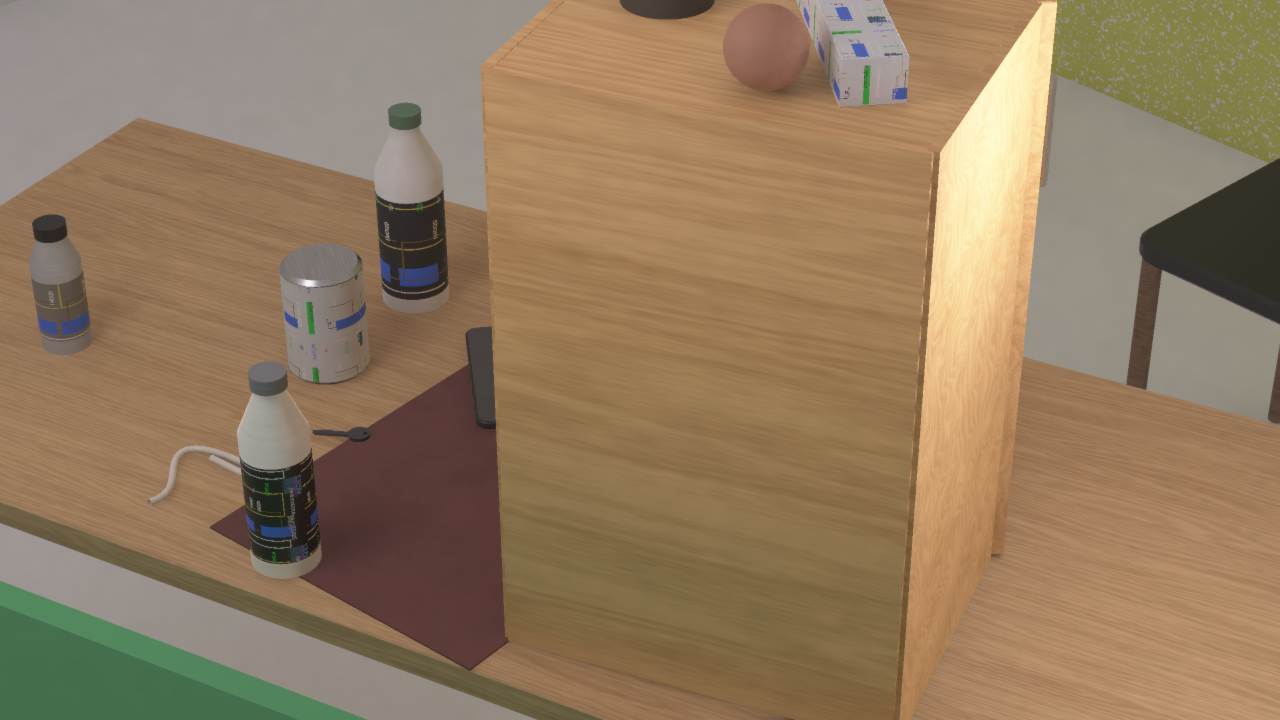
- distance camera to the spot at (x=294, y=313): 216 cm
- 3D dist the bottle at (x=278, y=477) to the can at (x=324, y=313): 29 cm
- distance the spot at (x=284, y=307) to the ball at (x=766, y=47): 75 cm
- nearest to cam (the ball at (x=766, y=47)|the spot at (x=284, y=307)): the ball at (x=766, y=47)
